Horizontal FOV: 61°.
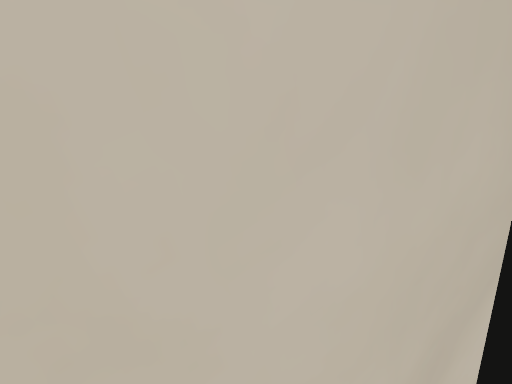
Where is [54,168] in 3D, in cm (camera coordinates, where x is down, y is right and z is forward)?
(-0.7, -6.2, 13.4)

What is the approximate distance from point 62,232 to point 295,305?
14.1 centimetres

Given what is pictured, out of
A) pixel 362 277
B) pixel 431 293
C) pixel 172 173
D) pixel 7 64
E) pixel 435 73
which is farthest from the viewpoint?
pixel 431 293

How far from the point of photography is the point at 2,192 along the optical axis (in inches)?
5.05

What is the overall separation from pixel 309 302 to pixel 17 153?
0.18 m

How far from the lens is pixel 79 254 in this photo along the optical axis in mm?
152

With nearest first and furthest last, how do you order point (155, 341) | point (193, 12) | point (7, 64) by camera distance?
1. point (7, 64)
2. point (193, 12)
3. point (155, 341)

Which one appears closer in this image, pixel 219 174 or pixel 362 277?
pixel 219 174

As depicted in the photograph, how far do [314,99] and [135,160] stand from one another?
8.2cm

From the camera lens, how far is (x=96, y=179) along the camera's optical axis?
144mm

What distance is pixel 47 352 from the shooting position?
160 mm

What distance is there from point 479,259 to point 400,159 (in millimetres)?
200

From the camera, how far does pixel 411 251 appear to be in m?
0.30

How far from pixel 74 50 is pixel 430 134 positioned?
20.2cm

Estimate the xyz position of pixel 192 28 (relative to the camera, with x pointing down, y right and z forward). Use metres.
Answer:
(-0.053, -0.021, 0.142)

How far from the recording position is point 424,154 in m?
0.26

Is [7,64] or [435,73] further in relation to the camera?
[435,73]

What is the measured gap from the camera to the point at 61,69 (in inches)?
4.89

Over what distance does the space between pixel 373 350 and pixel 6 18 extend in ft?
1.04

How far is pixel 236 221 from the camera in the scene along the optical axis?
19.0cm

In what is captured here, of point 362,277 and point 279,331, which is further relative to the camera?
point 362,277

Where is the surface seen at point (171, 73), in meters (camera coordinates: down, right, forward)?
(-0.039, -0.028, 0.144)

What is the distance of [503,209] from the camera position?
0.37 m
